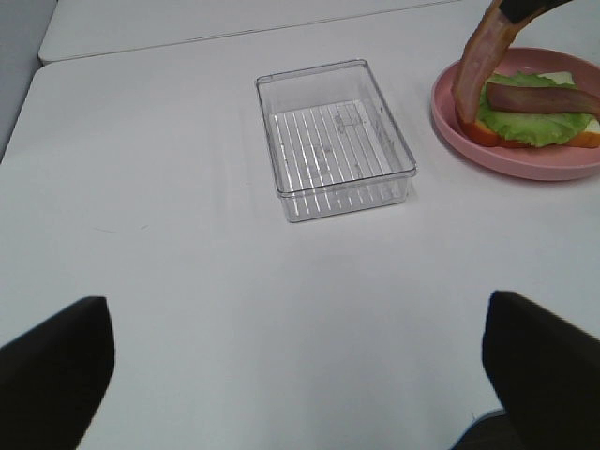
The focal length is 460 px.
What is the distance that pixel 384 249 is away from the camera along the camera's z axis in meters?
0.431

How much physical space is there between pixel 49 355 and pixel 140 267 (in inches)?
14.27

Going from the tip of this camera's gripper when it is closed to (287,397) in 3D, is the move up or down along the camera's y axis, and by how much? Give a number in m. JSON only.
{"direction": "down", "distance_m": 0.114}

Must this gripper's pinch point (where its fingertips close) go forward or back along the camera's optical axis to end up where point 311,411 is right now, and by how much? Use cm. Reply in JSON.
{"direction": "forward", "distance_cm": 22.2}

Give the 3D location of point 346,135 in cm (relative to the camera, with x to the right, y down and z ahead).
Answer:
(5.6, -8.0, 53.7)

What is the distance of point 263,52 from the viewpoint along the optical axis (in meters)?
0.662

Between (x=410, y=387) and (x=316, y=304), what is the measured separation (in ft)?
0.325

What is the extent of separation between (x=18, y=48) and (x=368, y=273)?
0.576 meters

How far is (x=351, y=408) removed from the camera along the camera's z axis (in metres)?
0.342

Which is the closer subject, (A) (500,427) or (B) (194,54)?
(A) (500,427)

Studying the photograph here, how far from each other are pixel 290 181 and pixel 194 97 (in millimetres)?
202

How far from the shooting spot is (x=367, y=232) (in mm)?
446

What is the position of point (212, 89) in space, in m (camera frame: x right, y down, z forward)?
(-0.114, -0.152, 0.614)

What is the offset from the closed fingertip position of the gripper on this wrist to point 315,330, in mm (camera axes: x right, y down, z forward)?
(14, 73, 263)

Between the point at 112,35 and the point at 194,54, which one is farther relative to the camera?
the point at 112,35

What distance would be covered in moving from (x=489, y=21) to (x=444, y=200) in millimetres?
170

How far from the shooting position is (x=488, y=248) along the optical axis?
0.424m

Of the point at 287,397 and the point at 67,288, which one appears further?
the point at 67,288

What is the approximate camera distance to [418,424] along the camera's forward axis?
0.332 metres

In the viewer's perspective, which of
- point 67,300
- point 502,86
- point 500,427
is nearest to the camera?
point 500,427

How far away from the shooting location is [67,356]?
9.8 cm

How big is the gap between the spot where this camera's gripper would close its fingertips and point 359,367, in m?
0.263

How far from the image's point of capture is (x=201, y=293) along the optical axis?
0.416 m

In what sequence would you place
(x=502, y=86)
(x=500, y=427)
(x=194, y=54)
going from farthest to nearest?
(x=194, y=54) → (x=502, y=86) → (x=500, y=427)

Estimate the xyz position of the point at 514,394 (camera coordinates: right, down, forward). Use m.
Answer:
(0.050, 0.044, 0.108)

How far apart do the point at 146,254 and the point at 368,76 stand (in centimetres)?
30.9

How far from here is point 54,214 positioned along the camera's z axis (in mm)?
490
